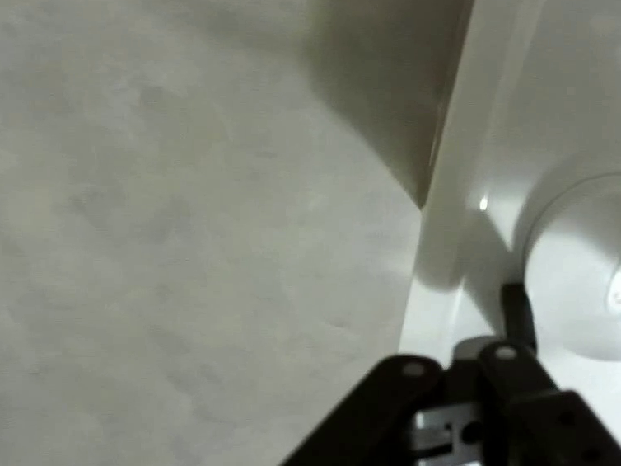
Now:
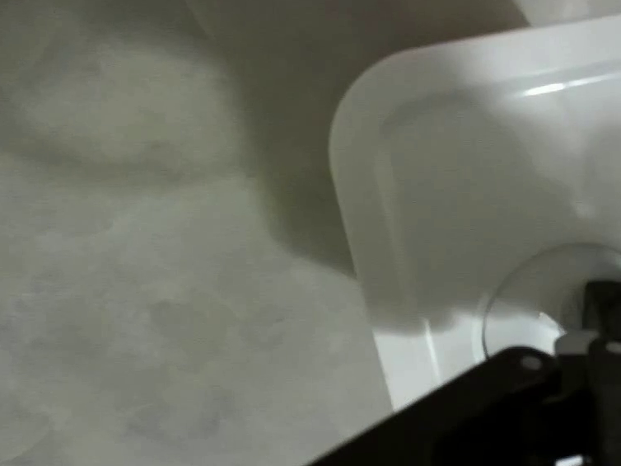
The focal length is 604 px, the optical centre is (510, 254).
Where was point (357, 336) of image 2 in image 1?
[338, 202]
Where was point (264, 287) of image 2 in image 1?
[268, 116]
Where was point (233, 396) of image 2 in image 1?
[192, 212]
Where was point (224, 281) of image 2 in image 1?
[229, 93]
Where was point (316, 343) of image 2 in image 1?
[296, 193]
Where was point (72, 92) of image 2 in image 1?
out of view
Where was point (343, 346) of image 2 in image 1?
[321, 208]
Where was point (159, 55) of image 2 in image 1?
out of view
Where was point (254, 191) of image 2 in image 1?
[297, 14]
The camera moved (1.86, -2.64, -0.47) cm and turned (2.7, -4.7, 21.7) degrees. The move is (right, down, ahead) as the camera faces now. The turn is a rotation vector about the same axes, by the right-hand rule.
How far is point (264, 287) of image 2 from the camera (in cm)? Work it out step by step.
Match in image 1: (268, 116)
Lens distortion: small
With the camera's turn undone = (268, 116) rotated by (-2.7, 4.7, -21.7) degrees = (297, 235)
Shift in y = 235 - 287 = -52 px
Pixels from centre = 235 - 254 = -19 px
Depth = (focal length · move down - pixels from centre · move ahead) / shift = (604 · (-2.64) - (-19) · (-0.47)) / (-52) = (-1594.56 - 8.93) / (-52) = -1603.49 / (-52) = 30.8 cm
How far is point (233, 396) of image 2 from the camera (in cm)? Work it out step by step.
Match in image 1: (192, 212)
Lens distortion: small
With the camera's turn undone = (192, 212) rotated by (-2.7, 4.7, -21.7) degrees = (263, 348)
Shift in y = 348 - 396 = -48 px
Pixels from centre = 348 - 254 = 94 px
Depth = (focal length · move down - pixels from centre · move ahead) / shift = (604 · (-2.64) - 94 · (-0.47)) / (-48) = (-1594.56 - (-44.18)) / (-48) = -1550.38 / (-48) = 32.3 cm
